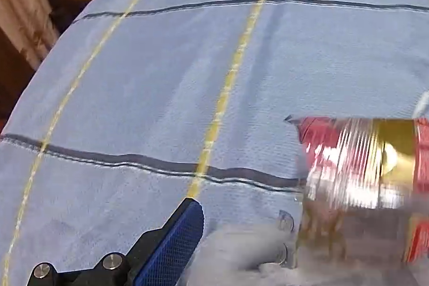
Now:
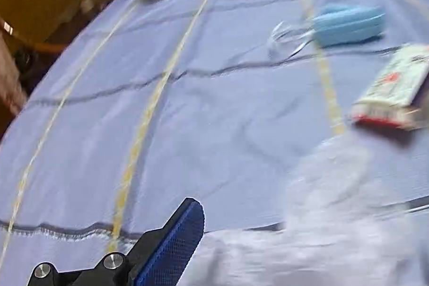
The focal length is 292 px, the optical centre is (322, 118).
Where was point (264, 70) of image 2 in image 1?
hidden
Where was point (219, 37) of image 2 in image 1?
[300, 74]
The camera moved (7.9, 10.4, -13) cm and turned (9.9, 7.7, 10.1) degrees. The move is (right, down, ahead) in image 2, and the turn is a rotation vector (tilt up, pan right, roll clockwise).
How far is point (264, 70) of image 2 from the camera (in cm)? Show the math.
Same point in image 1: hidden, so can't triangulate
Estimated depth ≈ 26.2 cm
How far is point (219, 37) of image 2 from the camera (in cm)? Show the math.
Same point in image 1: (300, 74)
Lens distortion: too large to triangulate
Estimated depth ≈ 31.6 cm
